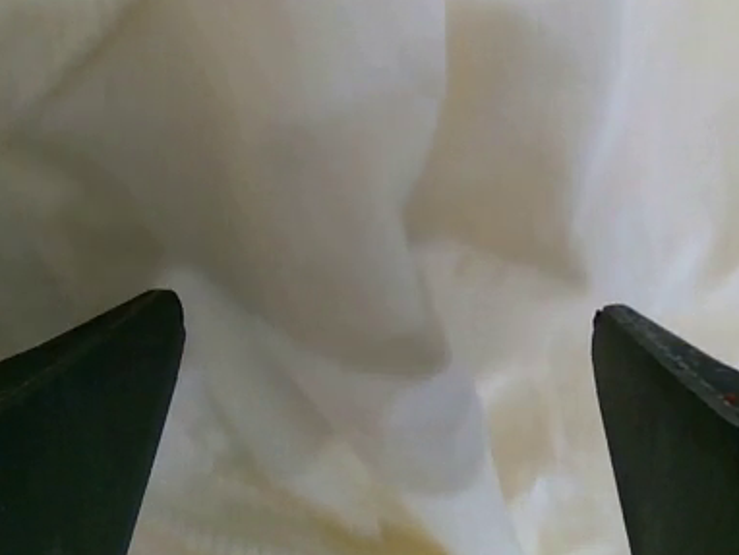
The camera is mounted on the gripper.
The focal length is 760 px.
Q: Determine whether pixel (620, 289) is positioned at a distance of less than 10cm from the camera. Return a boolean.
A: false
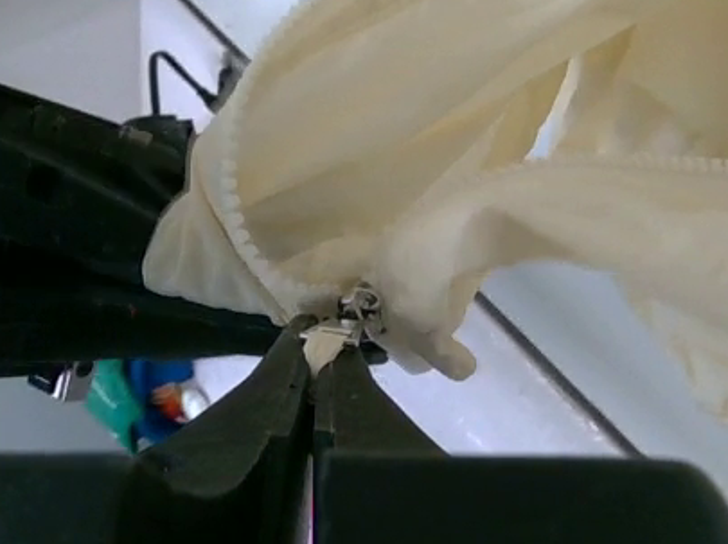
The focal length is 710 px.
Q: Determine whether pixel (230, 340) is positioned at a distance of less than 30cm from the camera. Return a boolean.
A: true
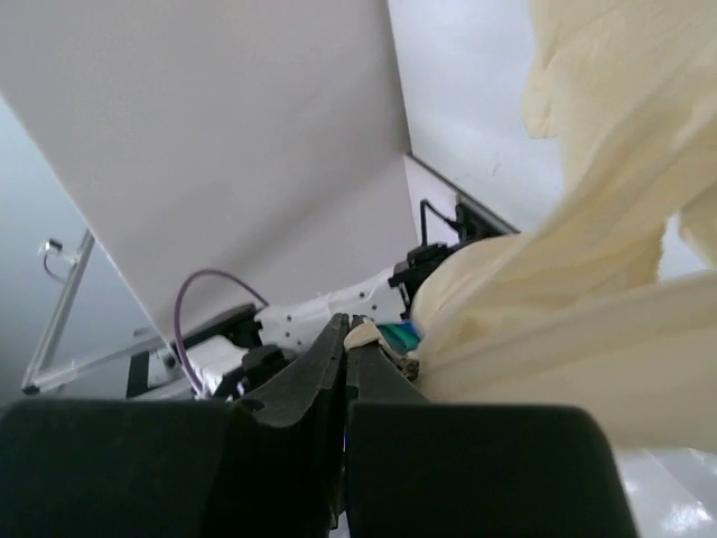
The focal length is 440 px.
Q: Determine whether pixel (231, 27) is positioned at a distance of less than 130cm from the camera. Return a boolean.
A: true
